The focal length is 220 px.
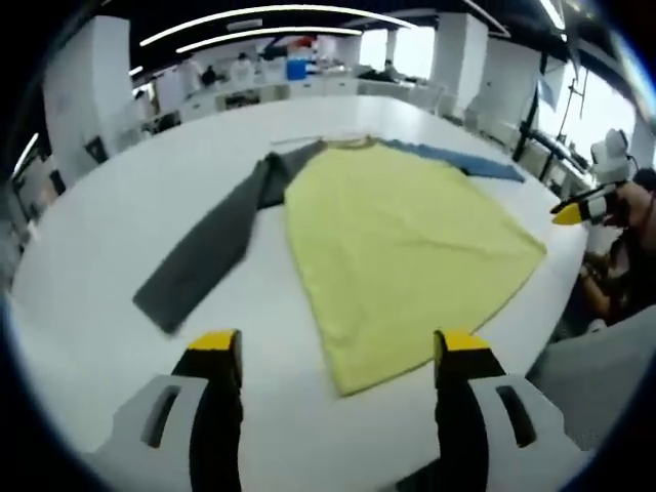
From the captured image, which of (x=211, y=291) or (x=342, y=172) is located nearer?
(x=211, y=291)

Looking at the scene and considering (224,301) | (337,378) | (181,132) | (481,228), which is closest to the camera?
(337,378)

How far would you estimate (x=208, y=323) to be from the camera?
16.8 cm

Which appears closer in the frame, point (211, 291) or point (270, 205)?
point (211, 291)

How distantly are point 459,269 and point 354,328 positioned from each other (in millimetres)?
138

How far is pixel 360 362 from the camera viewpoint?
15.2cm

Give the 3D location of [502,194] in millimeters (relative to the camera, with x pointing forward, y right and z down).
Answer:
(349, 349, -96)

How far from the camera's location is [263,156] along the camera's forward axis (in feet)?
1.309

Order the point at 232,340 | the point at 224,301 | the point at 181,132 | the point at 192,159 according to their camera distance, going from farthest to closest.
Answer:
1. the point at 181,132
2. the point at 192,159
3. the point at 224,301
4. the point at 232,340

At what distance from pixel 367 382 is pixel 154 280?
9.93 inches

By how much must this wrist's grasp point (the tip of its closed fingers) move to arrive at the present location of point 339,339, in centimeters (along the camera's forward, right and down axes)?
(4.2, 0.6, 3.1)

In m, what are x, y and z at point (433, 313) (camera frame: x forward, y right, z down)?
(0.182, 0.091, 0.068)

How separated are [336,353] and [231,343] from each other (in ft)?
0.315

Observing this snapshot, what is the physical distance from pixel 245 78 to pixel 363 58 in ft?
16.325

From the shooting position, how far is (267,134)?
19.53 inches

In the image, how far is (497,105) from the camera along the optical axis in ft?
9.131

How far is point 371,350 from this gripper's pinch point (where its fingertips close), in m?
0.061

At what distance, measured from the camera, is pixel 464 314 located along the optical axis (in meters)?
0.179

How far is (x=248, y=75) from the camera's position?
5.192 ft

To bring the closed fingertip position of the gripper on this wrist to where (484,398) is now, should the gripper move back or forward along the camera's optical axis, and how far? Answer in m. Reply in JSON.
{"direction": "back", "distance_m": 0.077}

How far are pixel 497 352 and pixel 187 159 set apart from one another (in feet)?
2.198

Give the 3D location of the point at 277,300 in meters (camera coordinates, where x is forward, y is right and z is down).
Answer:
(0.191, -0.054, 0.056)

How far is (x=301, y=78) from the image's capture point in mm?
1883

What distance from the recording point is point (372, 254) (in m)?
0.228

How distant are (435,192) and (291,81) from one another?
2215 mm

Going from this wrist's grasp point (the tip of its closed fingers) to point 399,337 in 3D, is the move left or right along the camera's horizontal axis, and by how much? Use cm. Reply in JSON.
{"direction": "right", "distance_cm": 5.7}

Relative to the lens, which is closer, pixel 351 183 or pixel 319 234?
pixel 319 234
